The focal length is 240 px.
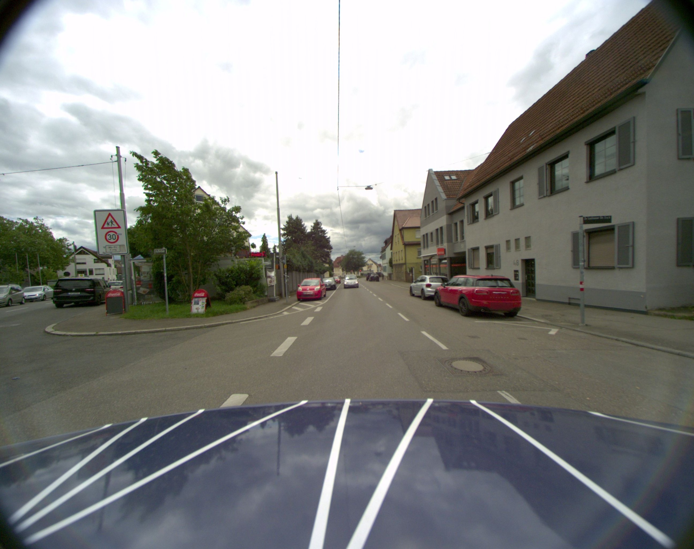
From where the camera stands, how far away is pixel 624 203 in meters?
7.64

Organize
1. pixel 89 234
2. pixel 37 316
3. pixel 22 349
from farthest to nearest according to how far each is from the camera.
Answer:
pixel 37 316, pixel 89 234, pixel 22 349

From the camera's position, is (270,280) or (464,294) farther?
(270,280)

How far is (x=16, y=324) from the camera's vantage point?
33.9ft

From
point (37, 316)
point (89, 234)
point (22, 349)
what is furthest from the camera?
point (37, 316)

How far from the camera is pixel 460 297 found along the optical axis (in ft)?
28.5

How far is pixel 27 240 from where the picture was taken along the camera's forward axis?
50.9m

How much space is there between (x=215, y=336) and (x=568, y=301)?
13.1m

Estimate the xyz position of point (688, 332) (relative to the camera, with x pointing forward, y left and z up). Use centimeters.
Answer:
(581, -810, -130)

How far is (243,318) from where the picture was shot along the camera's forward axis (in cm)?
1015

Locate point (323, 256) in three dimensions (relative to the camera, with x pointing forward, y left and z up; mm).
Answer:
(45074, 4596, 3805)

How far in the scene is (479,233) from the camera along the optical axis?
16.1 meters

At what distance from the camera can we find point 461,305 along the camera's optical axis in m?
8.47

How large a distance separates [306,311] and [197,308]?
453cm

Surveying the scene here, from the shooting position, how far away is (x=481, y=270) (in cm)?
1599

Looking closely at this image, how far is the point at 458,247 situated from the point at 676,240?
13511 mm

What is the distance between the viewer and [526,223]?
38.8 ft

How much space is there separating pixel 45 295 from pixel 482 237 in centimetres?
3988

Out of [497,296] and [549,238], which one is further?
[549,238]

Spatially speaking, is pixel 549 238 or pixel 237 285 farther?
pixel 237 285

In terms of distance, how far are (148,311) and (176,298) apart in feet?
4.13

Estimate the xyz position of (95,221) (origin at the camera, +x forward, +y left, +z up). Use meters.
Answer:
(10.59, 10.99, 2.40)

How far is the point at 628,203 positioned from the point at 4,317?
26660 mm
